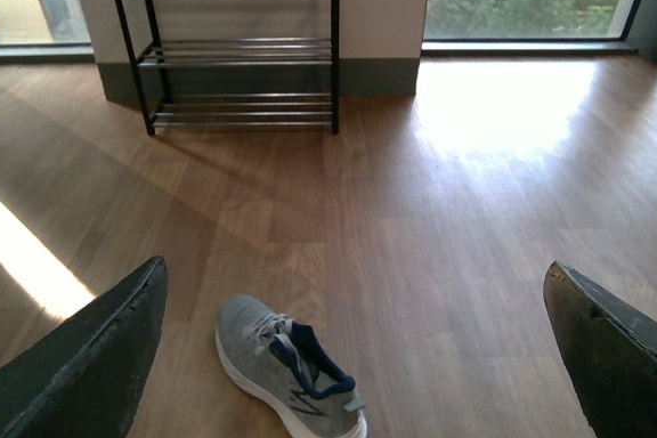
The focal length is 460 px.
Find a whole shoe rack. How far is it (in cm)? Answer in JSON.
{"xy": [269, 108], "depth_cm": 130.7}
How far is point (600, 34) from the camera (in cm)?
162.6
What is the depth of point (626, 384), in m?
0.076
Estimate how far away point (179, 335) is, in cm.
66.0
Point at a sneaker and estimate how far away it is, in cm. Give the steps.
Position in the image: (272, 356)
Endpoints: (265, 402), (319, 345)
Span in the image = √((319 − 265)² + (402 − 345)²) = 79 px
Actual span ≈ 9.2 cm
Depth = focal length × actual span ÷ span in the image = 460 × 9.2 ÷ 79 = 53.6 cm
